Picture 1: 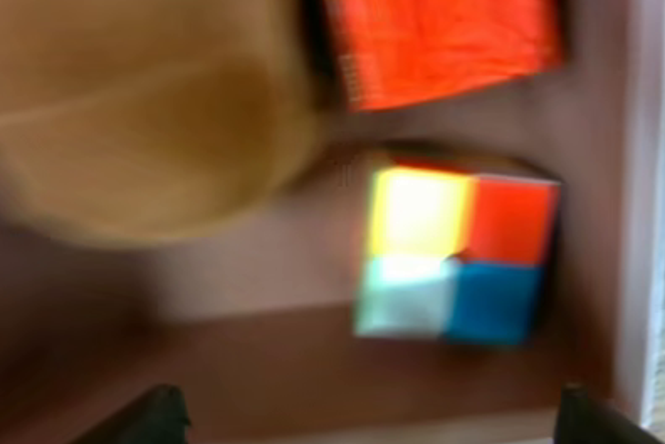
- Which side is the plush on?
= left
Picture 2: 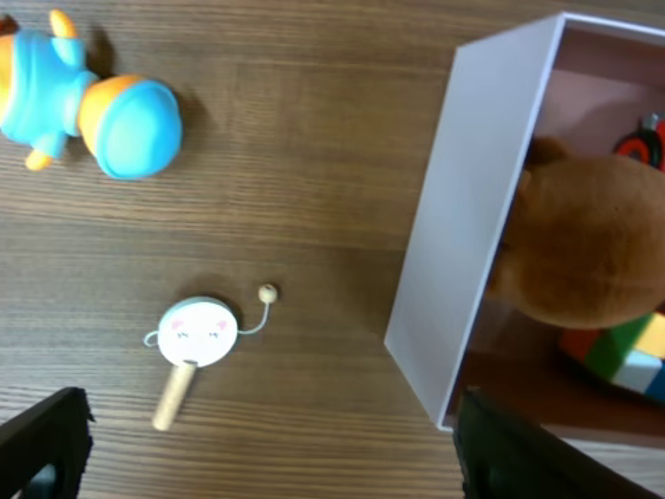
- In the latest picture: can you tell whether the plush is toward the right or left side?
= right
